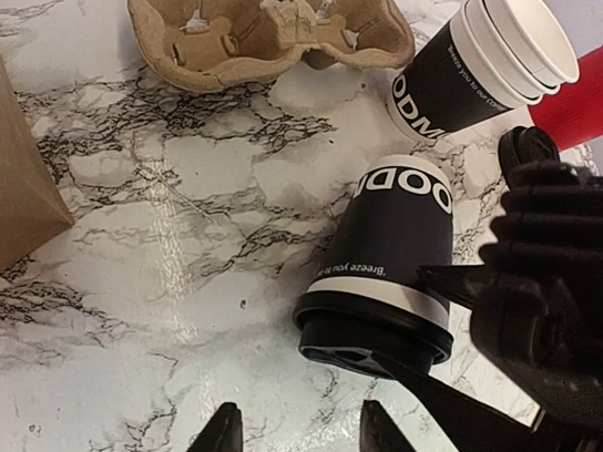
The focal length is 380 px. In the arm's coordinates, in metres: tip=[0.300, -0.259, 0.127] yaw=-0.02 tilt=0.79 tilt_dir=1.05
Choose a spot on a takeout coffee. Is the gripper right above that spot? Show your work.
Takeout coffee: at (390, 250)
Where the gripper would land: (209, 364)
Offset right in the image ≈ 0.073 m
Offset up in the image ≈ 0.058 m
Image right, in the arm's axes = (cos(yaw), sin(yaw)) = (cos(-0.02), sin(-0.02)) = (1.000, -0.020)
Image up, in the arm's axes = (-sin(yaw), cos(yaw)) = (0.020, 1.000)
Move = offset right × image right + offset up × image up = 0.073 × (1.000, -0.020) + 0.058 × (0.020, 1.000) = (0.074, 0.057) m
New position = tip + move = (0.300, -0.259) + (0.074, 0.057) = (0.374, -0.202) m
Distance to move = √(0.074² + 0.057²) = 0.093 m
Lined up (within 0.02 m)? 0.093 ≥ 0.02, so no
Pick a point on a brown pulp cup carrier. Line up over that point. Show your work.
Brown pulp cup carrier: at (269, 17)
Where the gripper would land: (209, 364)
Offset right in the image ≈ 0.019 m
Offset up in the image ≈ 0.213 m
Image right, in the arm's axes = (cos(yaw), sin(yaw)) = (cos(-0.02), sin(-0.02)) = (1.000, -0.020)
Image up, in the arm's axes = (-sin(yaw), cos(yaw)) = (0.020, 1.000)
Move = offset right × image right + offset up × image up = 0.019 × (1.000, -0.020) + 0.213 × (0.020, 1.000) = (0.023, 0.213) m
New position = tip + move = (0.300, -0.259) + (0.023, 0.213) = (0.323, -0.046) m
Distance to move = √(0.023² + 0.213²) = 0.214 m
Already lined up (within 0.02 m)? 0.214 ≥ 0.02, so no
